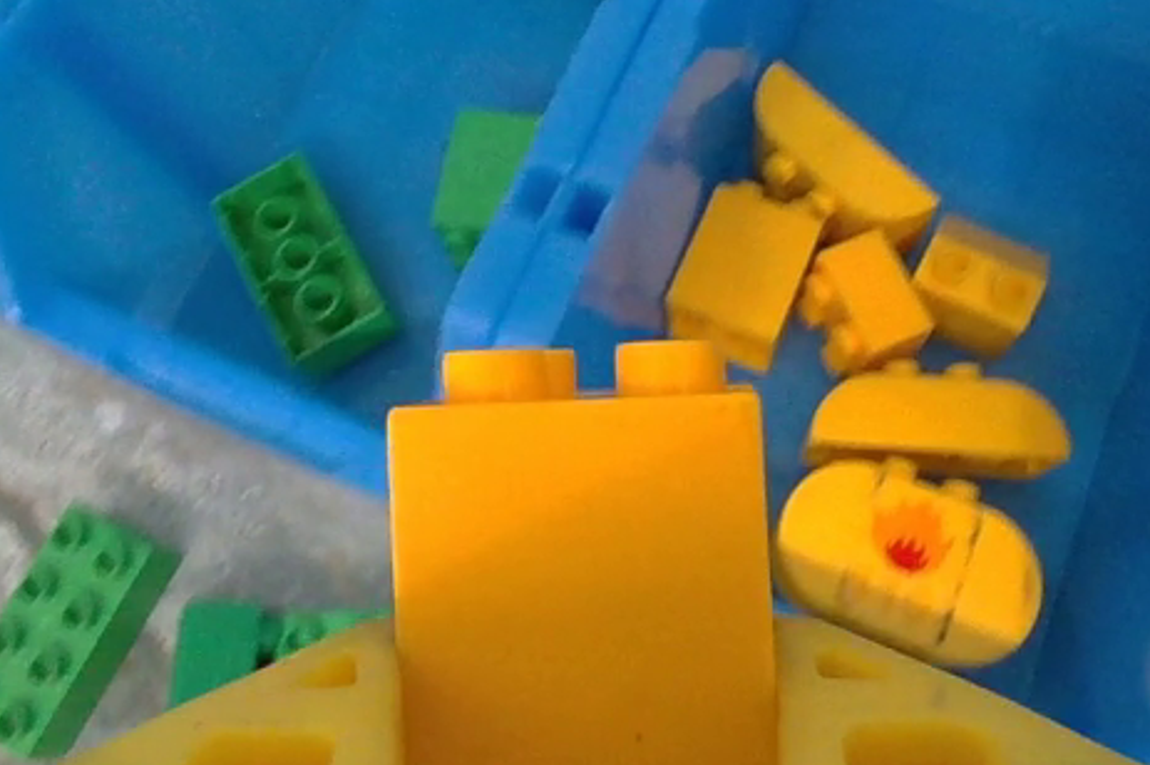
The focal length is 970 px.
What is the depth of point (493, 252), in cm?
19.2
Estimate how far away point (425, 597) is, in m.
0.081
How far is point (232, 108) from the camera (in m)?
0.309
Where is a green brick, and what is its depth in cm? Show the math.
Position in the image: (306, 274)
Edge pixels: (251, 177), (353, 359)
Size in the image = √((353 - 251)² + (359 - 177)²) = 209 px
Physical size ≈ 6.8 cm
Distance = focal length × physical size / size in the image = 970 × 6.8 / 209 = 31.6 cm
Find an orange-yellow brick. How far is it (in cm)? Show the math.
Position in the image: (577, 535)
Edge pixels: (395, 620), (768, 606)
Size in the image = √((768 - 395)² + (620 - 606)²) = 373 px
Physical size ≈ 3.1 cm
Distance = focal length × physical size / size in the image = 970 × 3.1 / 373 = 8.1 cm
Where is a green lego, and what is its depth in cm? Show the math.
Position in the image: (488, 147)
Edge pixels: (441, 236), (503, 111)
Size in the image = √((503 - 441)² + (236 - 111)²) = 140 px
Physical size ≈ 4.3 cm
Distance = focal length × physical size / size in the image = 970 × 4.3 / 140 = 29.8 cm
